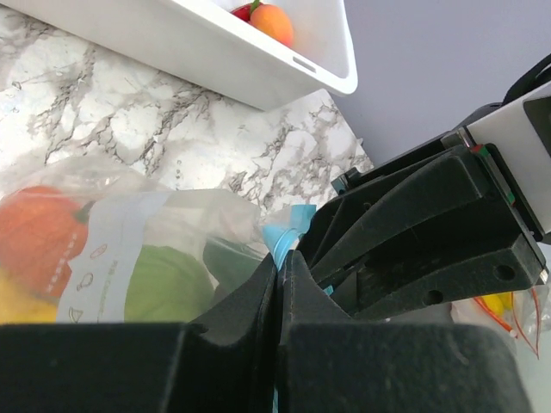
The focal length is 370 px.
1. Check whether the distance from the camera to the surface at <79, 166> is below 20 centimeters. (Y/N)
N
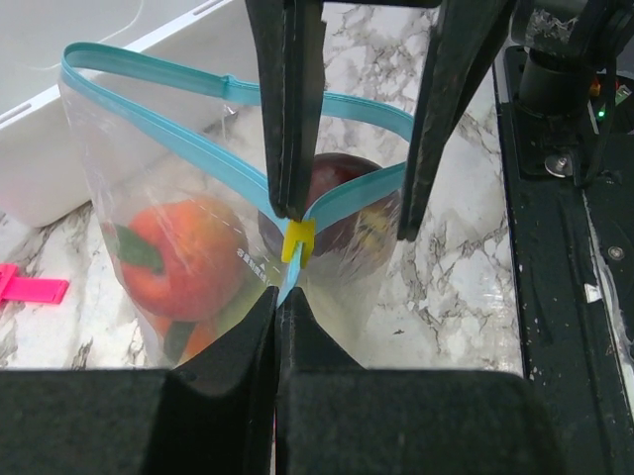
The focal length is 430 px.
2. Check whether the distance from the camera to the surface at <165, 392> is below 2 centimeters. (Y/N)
N
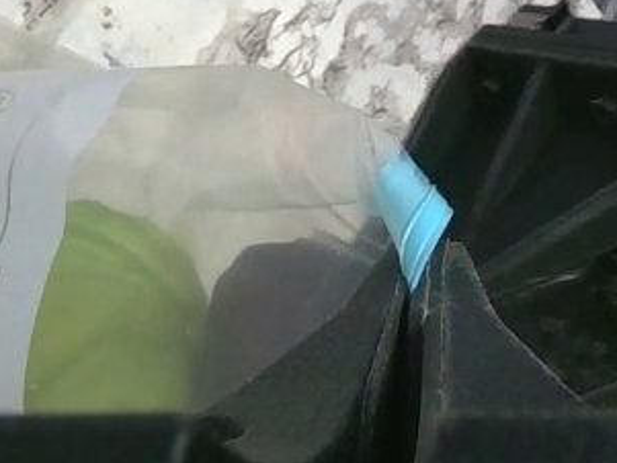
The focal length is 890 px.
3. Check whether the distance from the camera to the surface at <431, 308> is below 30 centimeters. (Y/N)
Y
